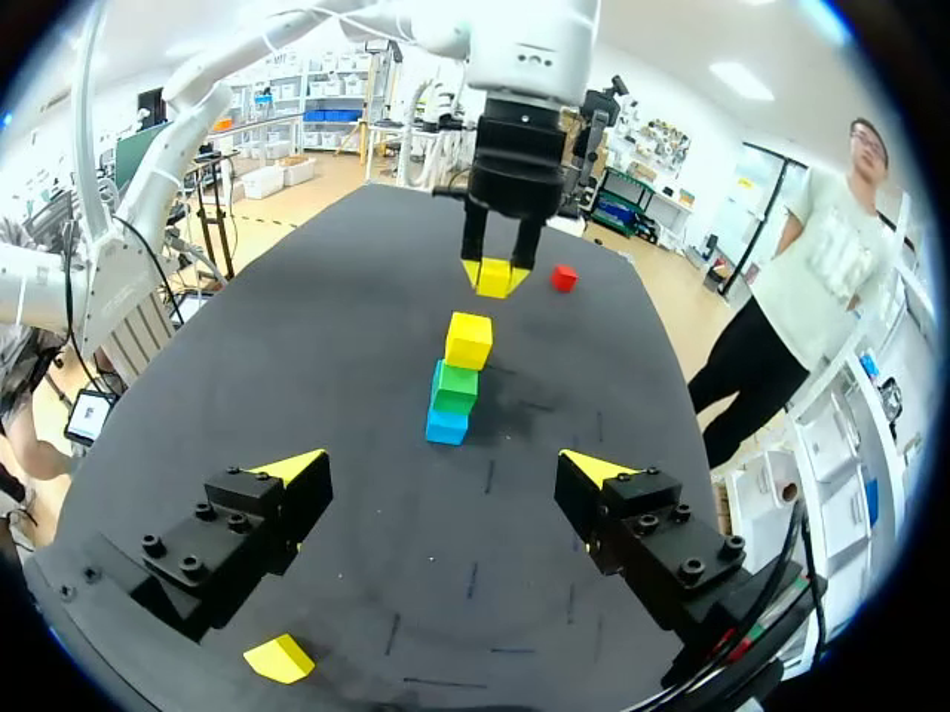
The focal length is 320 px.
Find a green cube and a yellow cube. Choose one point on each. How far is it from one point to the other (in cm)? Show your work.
Green cube: at (453, 384), depth ≈ 23.3 cm
Yellow cube: at (469, 330), depth ≈ 23.3 cm
Offset in the image plane ≈ 4.3 cm
Depth offset = 23.3 − 23.3 = 0.0 cm
Straight-line distance = √(offset in the image plane² + depth offset²) = √(4.3² + 0.0²) = 4.3 cm
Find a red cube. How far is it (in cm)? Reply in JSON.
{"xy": [561, 278], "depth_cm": 46.6}
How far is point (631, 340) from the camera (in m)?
0.422
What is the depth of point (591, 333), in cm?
41.4
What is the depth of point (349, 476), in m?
0.221
